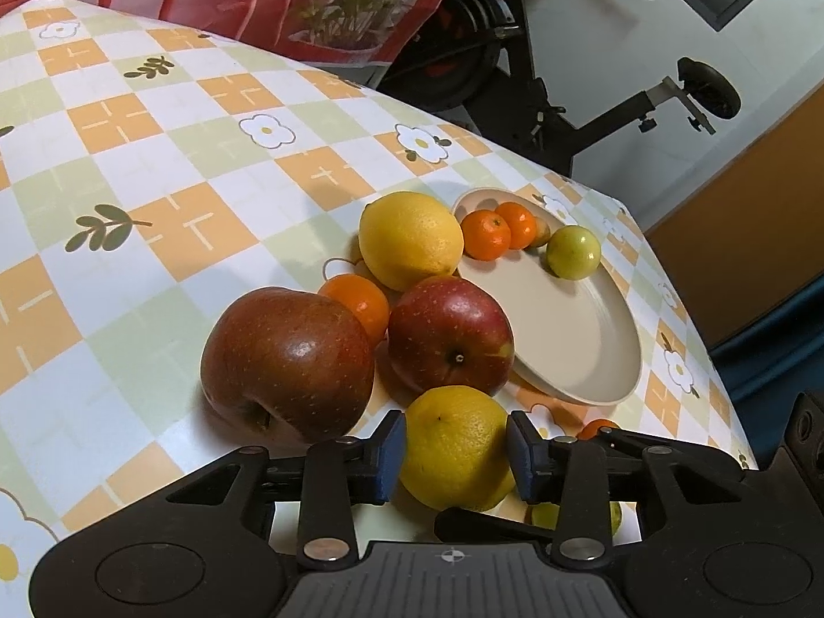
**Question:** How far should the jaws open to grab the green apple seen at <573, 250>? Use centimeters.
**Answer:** roughly 4.7 cm

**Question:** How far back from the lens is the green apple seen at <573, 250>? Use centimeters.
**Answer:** roughly 34.7 cm

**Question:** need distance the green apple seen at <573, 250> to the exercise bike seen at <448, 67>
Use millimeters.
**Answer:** roughly 1125 mm

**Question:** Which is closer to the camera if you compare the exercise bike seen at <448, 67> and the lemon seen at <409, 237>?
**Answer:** the lemon

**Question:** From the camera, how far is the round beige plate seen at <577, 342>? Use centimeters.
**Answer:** roughly 33.8 cm

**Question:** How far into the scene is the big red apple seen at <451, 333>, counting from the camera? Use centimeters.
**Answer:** roughly 19.3 cm

